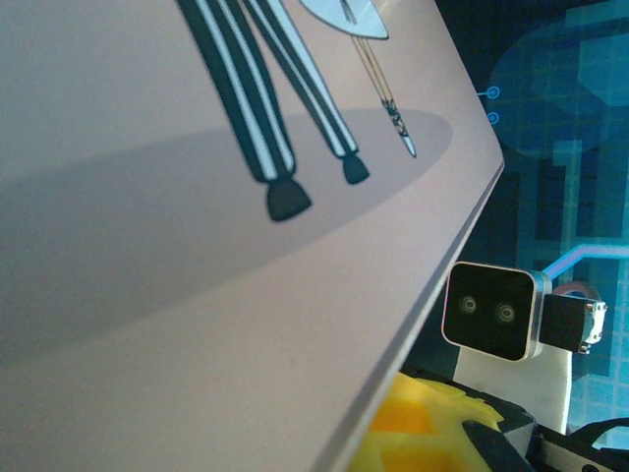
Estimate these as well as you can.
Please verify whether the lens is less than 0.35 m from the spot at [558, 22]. no
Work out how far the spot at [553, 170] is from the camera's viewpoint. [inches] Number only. 21.3
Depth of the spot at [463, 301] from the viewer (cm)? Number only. 19.0
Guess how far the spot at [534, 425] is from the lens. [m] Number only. 0.135
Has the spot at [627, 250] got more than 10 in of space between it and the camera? yes
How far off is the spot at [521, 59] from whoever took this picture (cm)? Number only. 53.8
